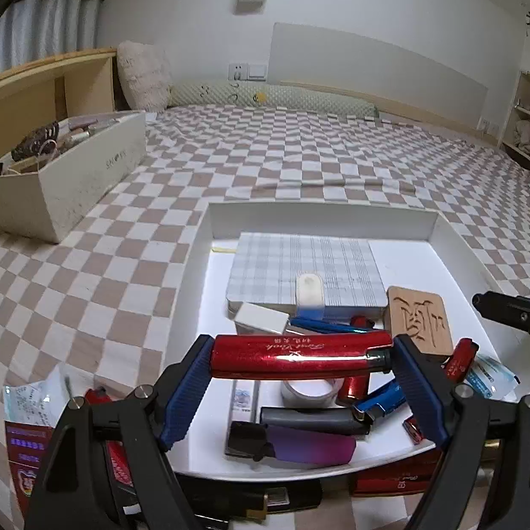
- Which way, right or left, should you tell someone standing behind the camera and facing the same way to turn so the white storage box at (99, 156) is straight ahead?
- Left
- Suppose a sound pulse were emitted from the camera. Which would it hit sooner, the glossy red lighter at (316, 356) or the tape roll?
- The glossy red lighter
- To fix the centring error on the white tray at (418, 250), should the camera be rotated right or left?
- Right
